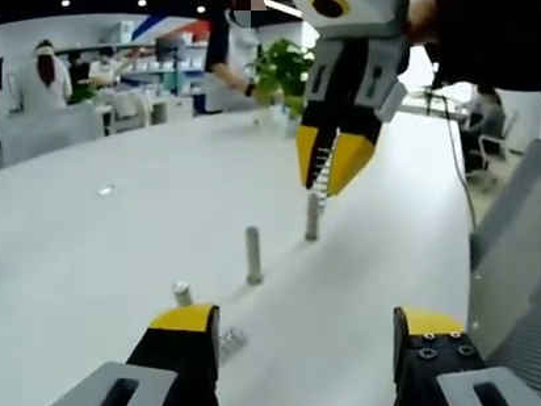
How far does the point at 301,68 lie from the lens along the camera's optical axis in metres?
0.83

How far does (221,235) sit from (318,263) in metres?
0.13

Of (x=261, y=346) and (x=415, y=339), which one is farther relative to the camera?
(x=261, y=346)

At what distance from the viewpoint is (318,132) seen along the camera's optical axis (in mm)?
204

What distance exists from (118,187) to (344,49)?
48.5 centimetres

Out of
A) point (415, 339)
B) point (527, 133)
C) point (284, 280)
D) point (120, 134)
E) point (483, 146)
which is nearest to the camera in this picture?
point (415, 339)

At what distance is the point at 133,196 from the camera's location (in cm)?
45.8

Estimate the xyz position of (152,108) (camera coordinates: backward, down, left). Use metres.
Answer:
(-2.951, -1.067, 1.426)

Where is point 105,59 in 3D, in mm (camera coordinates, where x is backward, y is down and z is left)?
(-3483, -2171, 2778)

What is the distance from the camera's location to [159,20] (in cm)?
386.2

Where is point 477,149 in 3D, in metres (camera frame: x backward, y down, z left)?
(-2.345, -0.544, -2.211)

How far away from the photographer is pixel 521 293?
0.513 ft

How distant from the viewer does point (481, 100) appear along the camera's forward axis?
229.2cm

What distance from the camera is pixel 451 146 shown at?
2.636ft

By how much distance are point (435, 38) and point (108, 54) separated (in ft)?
16.04

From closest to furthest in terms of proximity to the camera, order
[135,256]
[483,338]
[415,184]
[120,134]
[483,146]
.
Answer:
1. [483,338]
2. [135,256]
3. [415,184]
4. [120,134]
5. [483,146]

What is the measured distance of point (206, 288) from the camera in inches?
10.16

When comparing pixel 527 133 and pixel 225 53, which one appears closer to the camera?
pixel 225 53

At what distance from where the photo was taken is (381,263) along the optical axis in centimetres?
28.2

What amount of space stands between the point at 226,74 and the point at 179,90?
309.7 cm

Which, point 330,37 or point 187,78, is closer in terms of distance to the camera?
point 330,37

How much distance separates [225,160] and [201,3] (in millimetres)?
5078

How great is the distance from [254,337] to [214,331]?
0.405 feet
